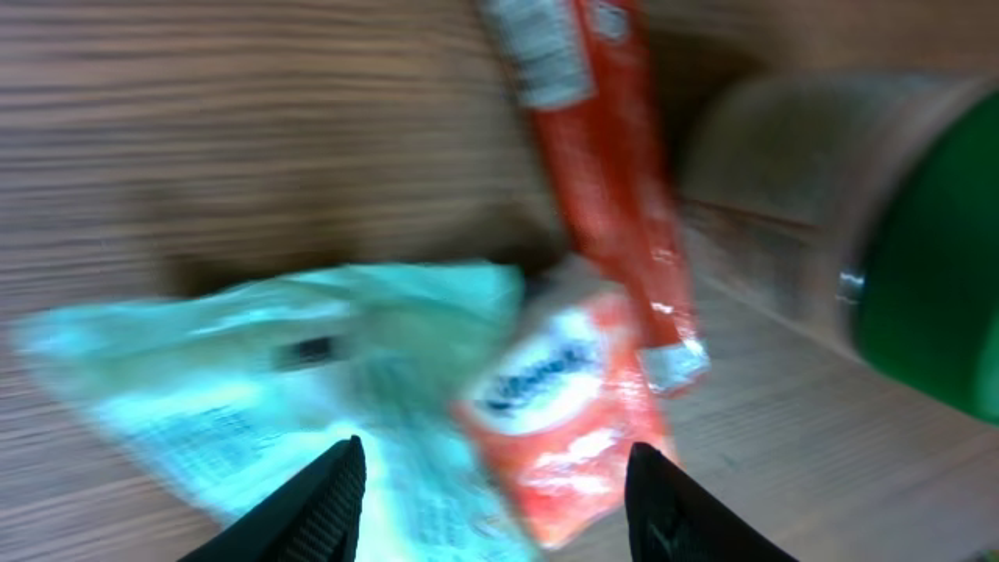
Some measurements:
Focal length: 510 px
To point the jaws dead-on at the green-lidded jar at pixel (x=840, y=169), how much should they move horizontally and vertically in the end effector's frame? Right: 6.9 centimetres / up: 5.0 centimetres
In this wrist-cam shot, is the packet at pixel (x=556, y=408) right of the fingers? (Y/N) Y
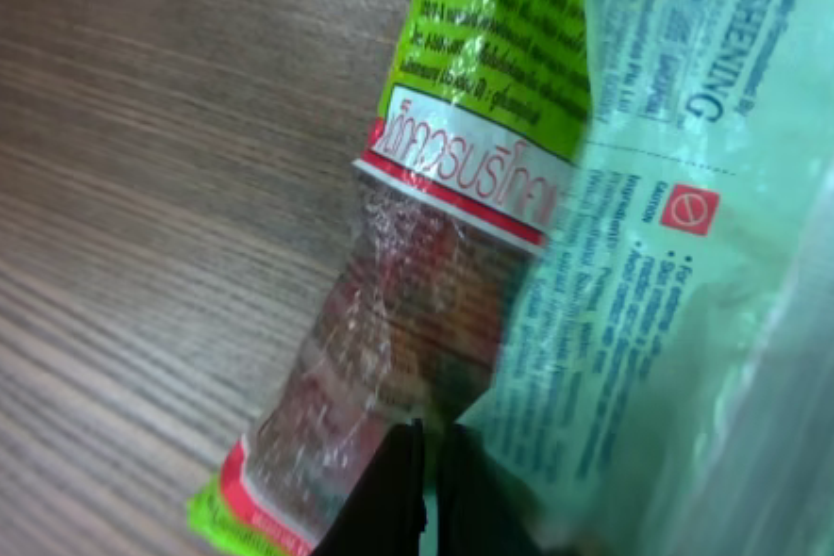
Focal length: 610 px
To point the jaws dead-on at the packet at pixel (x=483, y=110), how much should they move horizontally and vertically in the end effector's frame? Right: 0.8 centimetres / up: 4.9 centimetres
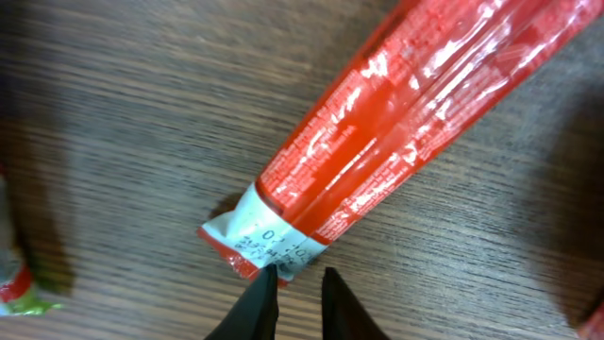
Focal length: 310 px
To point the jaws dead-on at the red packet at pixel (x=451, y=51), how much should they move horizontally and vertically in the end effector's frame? Right: 3.0 centimetres / up: 6.7 centimetres
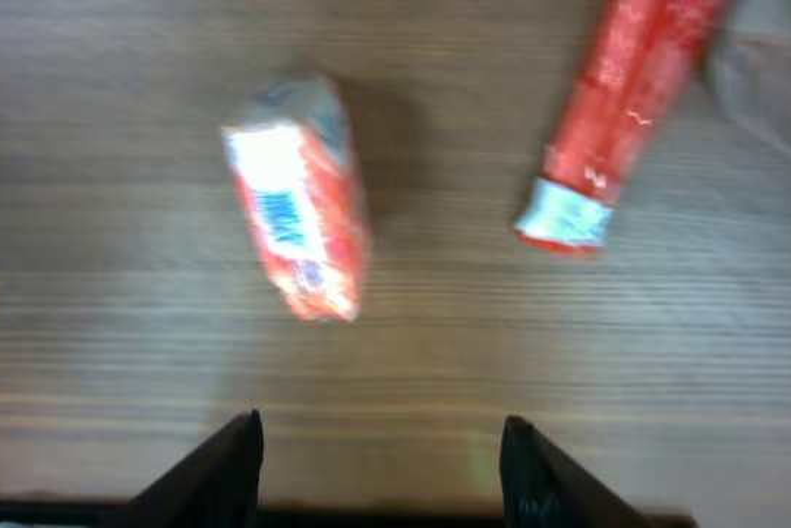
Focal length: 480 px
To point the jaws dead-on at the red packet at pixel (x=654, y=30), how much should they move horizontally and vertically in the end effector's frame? Right: 8.5 centimetres / up: 7.6 centimetres
